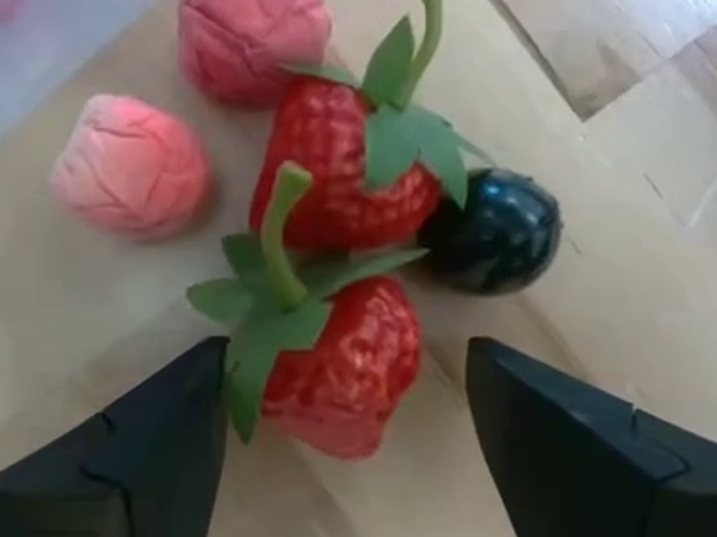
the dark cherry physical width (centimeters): 2.3
